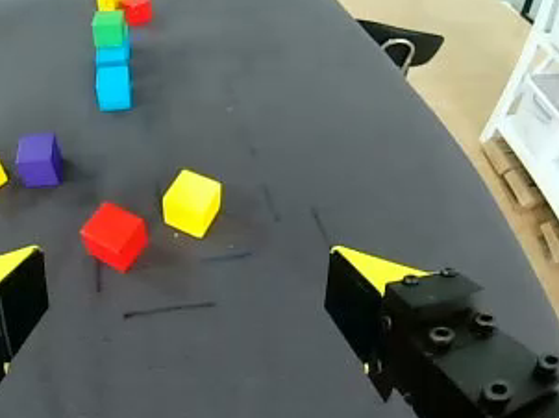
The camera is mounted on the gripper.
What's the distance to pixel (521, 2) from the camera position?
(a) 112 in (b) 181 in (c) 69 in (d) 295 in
a
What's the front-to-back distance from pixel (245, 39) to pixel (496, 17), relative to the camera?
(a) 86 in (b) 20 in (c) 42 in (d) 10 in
a
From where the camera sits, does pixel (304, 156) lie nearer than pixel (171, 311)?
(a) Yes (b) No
b
